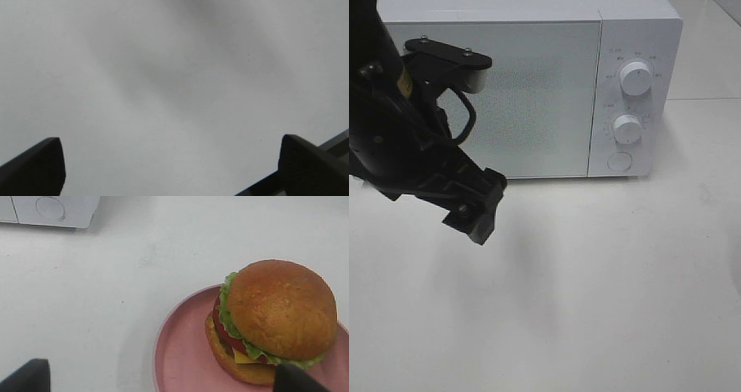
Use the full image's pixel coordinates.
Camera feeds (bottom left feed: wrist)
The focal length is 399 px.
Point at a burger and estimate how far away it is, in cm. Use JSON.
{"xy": [274, 322], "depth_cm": 33.6}
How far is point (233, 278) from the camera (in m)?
0.389
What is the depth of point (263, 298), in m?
0.345
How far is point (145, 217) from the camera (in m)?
0.563
